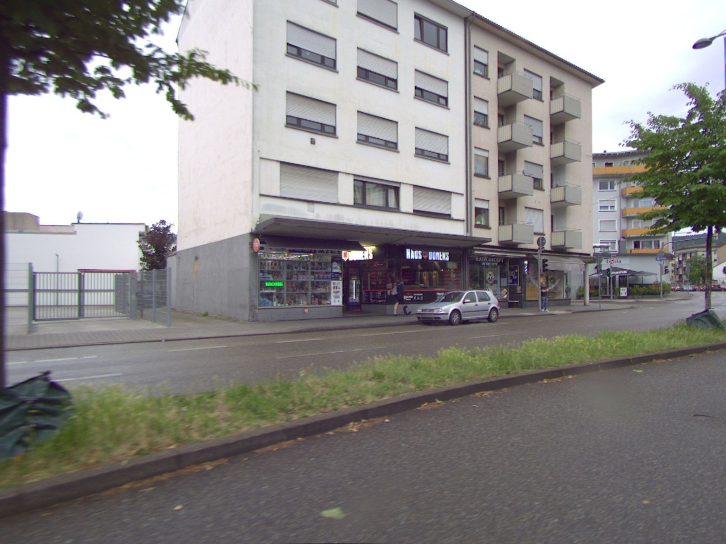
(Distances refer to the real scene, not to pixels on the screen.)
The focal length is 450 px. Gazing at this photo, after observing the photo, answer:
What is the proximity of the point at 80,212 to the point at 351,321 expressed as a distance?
54.7m

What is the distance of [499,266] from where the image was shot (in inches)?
1199

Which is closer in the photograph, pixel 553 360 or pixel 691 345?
pixel 553 360

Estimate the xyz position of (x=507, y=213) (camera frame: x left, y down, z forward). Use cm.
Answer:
(-912, -359, 2897)

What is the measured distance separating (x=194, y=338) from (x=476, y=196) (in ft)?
61.6

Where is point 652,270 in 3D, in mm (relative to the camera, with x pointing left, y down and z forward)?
(-30575, -164, 49190)

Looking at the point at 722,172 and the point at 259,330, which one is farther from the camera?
the point at 259,330

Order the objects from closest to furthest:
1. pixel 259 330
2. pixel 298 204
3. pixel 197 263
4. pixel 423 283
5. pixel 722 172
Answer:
pixel 722 172 → pixel 259 330 → pixel 298 204 → pixel 197 263 → pixel 423 283

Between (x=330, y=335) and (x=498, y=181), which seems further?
(x=498, y=181)

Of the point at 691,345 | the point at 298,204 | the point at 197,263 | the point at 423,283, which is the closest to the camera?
the point at 691,345

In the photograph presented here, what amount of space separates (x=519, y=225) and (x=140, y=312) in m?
21.2

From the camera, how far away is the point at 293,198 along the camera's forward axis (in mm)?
18831

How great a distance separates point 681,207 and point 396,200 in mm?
12431

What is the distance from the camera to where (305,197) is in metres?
19.2

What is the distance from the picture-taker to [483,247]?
26.4 metres

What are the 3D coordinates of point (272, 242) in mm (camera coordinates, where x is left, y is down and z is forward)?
(3607, -1128, 17526)

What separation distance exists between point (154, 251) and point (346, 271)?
77.5ft

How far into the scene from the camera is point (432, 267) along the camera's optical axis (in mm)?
27005

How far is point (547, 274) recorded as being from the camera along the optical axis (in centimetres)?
3401

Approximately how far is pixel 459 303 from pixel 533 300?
13.5 m

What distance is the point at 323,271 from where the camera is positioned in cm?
2024

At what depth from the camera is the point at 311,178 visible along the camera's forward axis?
64.4 ft

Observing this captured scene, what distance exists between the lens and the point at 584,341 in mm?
8550
